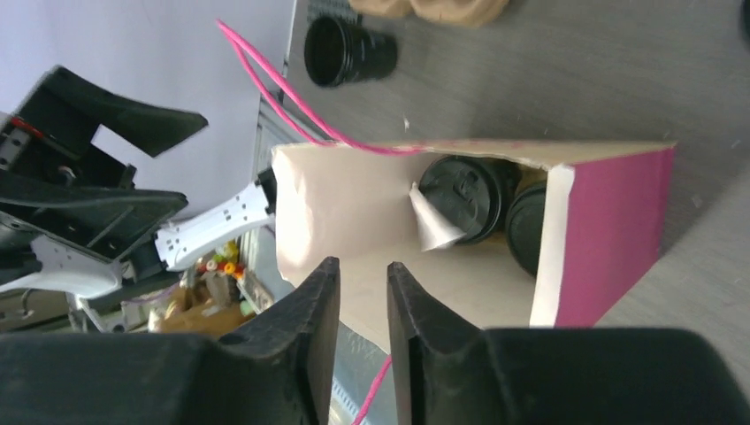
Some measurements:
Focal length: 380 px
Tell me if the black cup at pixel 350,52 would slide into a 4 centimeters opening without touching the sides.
Nope.

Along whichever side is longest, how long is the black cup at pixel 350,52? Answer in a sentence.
It's 12.4 centimeters long.

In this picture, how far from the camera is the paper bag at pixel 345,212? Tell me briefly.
About 34.6 centimeters.

